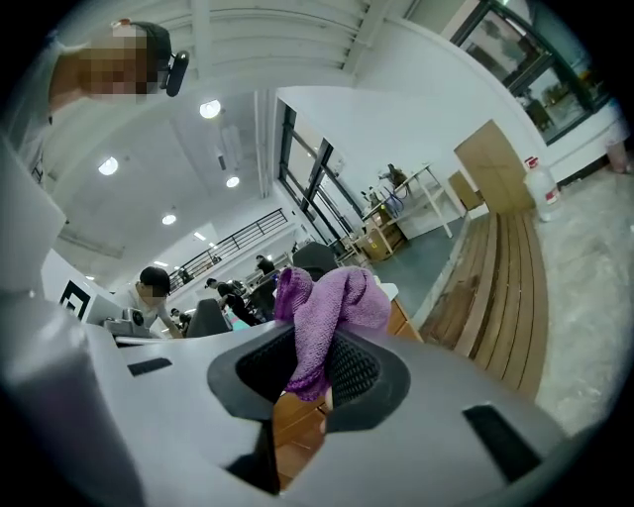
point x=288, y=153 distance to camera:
4.9 m
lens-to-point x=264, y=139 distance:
4.4 m
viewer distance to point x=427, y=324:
0.7 m
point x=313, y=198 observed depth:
5.2 m
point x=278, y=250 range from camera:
6.1 m
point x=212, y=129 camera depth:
3.2 m
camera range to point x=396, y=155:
1.9 m
